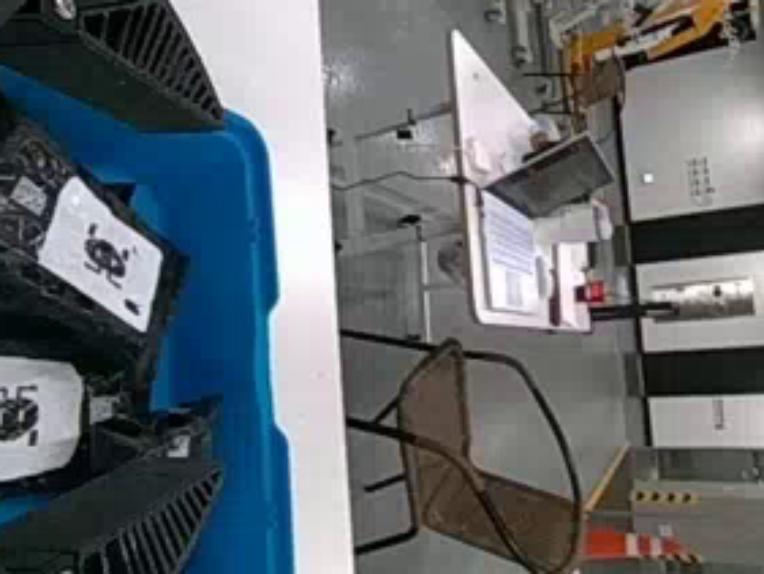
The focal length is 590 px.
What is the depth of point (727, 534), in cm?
502.2
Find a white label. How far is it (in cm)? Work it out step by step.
Pixel: (12, 409)
Edges: (7, 479), (15, 360)
Apparent size = √((15 - 7)² + (479 - 360)²) = 119 px
Real size ≈ 5.3 cm
Distance = focal length · real size / apparent size = 590 · 5.3 / 119 = 26.3 cm
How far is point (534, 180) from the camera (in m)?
1.240
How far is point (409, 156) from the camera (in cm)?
254.0
